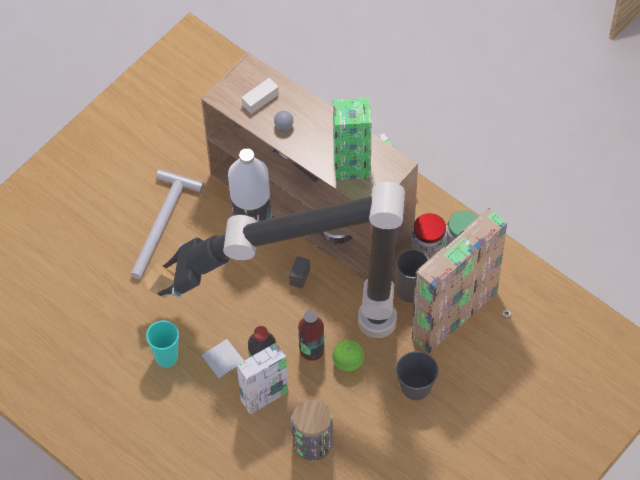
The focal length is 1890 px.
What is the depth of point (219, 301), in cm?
423.5
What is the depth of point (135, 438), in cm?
407.0
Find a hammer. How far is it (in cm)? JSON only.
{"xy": [164, 214], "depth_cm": 432.2}
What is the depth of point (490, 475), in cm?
401.6
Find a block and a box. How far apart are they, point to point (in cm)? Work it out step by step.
Block: at (260, 95), depth ≈ 410.2 cm
Box: at (352, 138), depth ≈ 388.9 cm
Gap in the image plane ≈ 22.2 cm
Depth gap = 410.2 − 388.9 = 21.3 cm
Total distance = √(gap in the image plane² + depth gap²) = √(22.2² + 21.3²) = 30.8 cm
